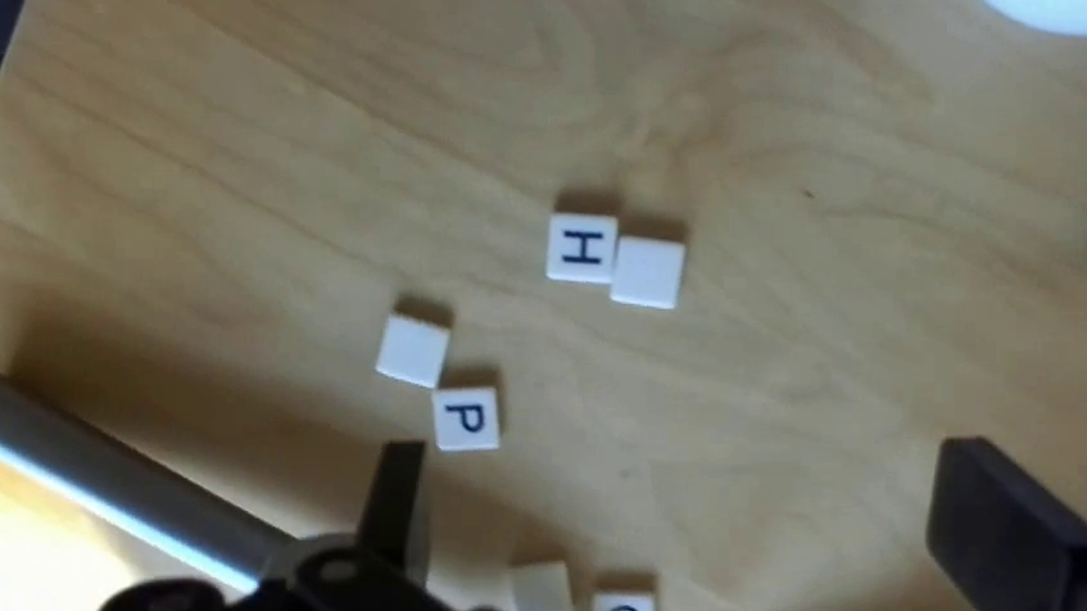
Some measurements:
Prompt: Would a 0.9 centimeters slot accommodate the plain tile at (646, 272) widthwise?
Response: no

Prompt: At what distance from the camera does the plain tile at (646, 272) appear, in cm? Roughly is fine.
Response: It's about 27 centimeters away.

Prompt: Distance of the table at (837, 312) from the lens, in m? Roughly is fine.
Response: 0.27 meters, roughly.

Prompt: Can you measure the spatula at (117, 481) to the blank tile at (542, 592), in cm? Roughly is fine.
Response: I get 13 centimeters.

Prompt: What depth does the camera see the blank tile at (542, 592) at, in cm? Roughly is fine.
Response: The camera is 29 centimeters from the blank tile at (542, 592).

